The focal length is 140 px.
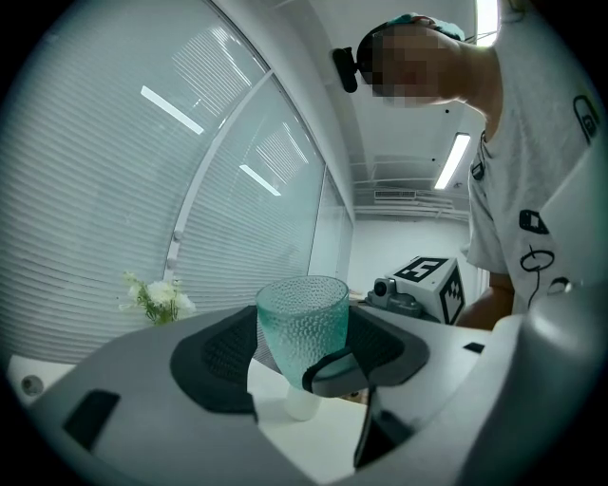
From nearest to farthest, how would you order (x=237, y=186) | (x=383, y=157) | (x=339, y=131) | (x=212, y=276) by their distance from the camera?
(x=212, y=276) < (x=237, y=186) < (x=339, y=131) < (x=383, y=157)

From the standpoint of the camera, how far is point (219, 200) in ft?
1.798

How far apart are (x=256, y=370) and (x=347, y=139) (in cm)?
324.1

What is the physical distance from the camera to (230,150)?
0.551 metres

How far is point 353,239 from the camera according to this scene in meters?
3.566

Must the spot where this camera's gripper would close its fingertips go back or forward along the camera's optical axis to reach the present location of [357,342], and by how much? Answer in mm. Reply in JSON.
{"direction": "back", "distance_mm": 35}

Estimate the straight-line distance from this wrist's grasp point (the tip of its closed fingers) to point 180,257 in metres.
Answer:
0.546

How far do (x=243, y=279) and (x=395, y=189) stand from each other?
339.7 centimetres

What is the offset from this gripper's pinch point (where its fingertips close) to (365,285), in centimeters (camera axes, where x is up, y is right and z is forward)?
(-95.9, 141.2, 297.2)

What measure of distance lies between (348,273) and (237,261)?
3.057 m

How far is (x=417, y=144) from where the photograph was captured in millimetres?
1856

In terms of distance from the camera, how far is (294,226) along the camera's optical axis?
106.9 cm

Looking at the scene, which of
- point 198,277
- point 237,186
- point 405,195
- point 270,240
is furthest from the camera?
point 405,195

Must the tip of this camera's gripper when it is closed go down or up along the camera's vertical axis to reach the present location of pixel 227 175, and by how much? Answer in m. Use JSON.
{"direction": "up", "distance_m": 0.352}

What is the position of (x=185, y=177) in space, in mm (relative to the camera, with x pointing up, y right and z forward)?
(231, -427, 406)

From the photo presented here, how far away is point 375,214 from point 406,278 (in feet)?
13.129

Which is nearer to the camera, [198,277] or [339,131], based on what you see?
[198,277]

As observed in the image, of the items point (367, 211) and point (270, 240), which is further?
point (367, 211)

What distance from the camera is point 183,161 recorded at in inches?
15.19

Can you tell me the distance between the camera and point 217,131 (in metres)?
0.468

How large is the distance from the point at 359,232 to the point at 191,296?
12.107 feet

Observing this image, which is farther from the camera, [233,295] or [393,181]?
[393,181]

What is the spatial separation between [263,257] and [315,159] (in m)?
1.125

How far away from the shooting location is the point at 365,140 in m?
2.101

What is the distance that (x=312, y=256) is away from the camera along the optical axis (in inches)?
53.94

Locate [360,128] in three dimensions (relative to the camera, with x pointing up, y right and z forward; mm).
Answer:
(1868, 934, 1904)

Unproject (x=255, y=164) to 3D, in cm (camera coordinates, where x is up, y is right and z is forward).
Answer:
(41.6, -26.3, 69.5)
